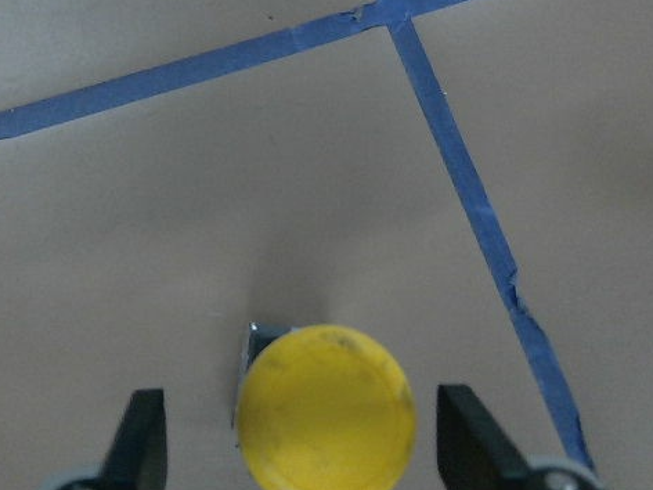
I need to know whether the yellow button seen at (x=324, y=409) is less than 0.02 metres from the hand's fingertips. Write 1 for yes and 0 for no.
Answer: 0
